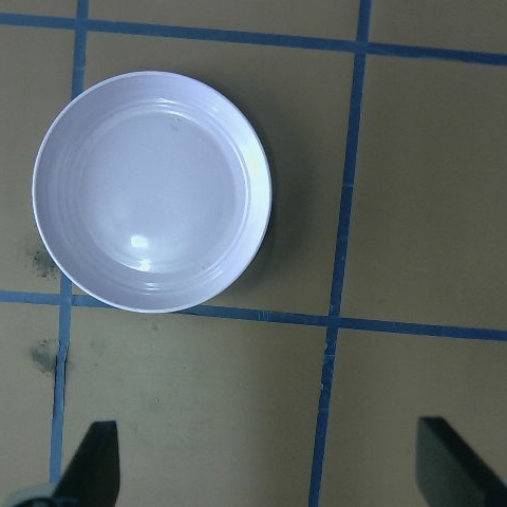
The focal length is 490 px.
[request] is the lavender plate at [153, 190] thinner than 38 centimetres across
[reply] yep
[request] How far off is the lavender plate at [153, 190] from whoever took this picture, in centimetres?
[reply] 42.7 centimetres
